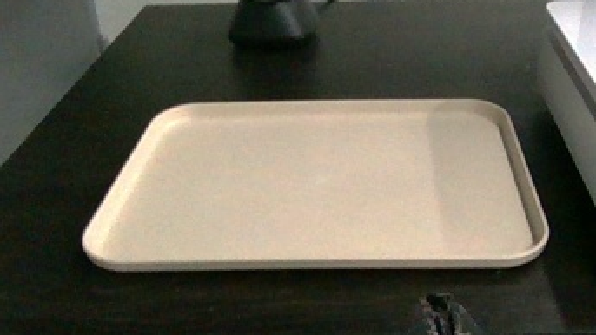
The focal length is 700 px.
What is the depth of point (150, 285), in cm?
43.1
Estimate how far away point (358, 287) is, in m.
0.425
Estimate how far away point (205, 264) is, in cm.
43.4
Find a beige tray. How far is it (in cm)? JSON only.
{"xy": [357, 181], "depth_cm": 52.3}
